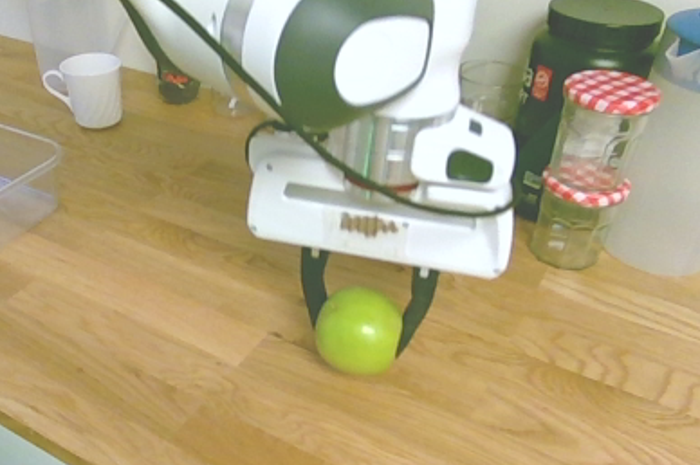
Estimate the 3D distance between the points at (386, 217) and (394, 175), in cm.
5.1
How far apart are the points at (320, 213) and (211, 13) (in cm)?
18.5
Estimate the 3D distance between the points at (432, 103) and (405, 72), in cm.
6.3
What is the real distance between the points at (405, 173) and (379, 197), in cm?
4.5
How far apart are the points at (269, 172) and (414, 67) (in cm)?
15.7
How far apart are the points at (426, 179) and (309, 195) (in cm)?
8.8
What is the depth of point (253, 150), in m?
0.537
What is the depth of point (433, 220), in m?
0.511
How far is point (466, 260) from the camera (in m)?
0.522
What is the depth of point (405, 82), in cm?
39.7
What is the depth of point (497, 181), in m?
0.468
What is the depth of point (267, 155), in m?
0.520
